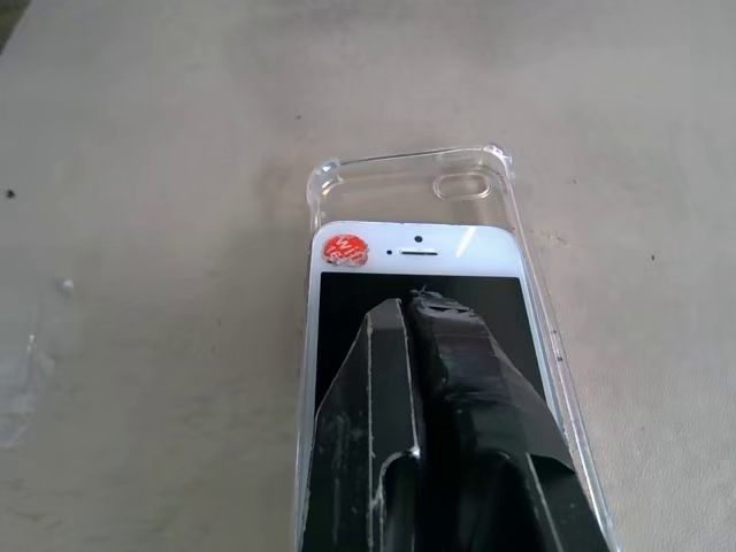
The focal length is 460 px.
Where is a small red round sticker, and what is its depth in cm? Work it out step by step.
Pixel: (340, 247)
Endpoints: (323, 250), (367, 250)
Size in the image = 367 - 323 = 44 px
True size: about 1.2 cm
Distance from the camera = focal length * true size / size in the image = 460 * 1.2 / 44 = 12.5 cm
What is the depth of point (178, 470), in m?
0.108
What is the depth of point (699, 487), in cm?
10.3
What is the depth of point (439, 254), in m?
0.121
